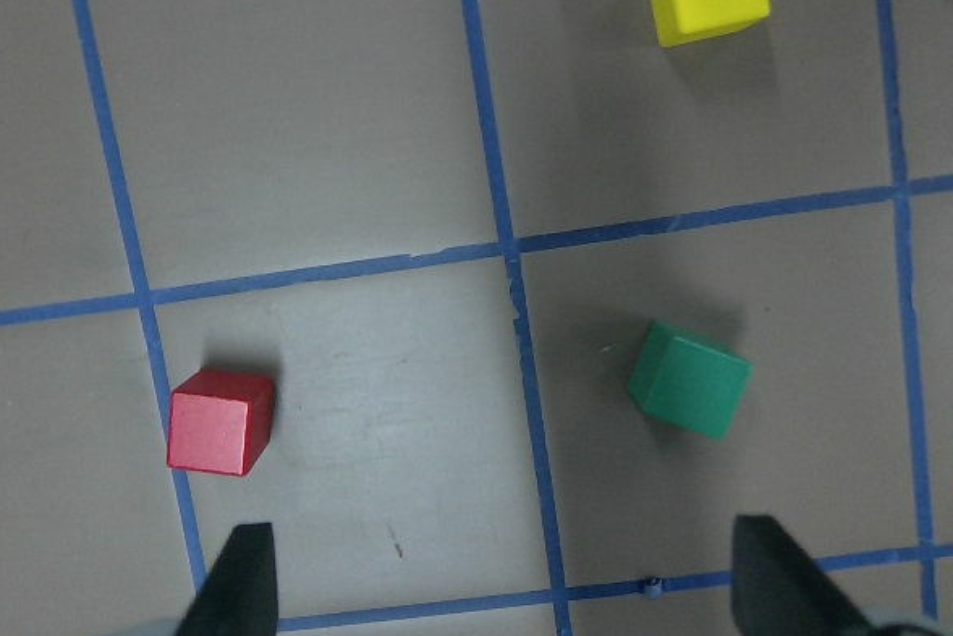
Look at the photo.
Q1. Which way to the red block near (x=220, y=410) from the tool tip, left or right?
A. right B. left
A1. B

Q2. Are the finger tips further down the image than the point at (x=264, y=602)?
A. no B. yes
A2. A

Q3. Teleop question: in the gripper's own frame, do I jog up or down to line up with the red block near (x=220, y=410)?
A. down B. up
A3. A

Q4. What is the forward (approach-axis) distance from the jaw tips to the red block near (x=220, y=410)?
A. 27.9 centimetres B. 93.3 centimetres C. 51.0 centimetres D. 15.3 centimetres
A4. A

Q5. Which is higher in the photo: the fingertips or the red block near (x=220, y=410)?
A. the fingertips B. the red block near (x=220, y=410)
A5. B

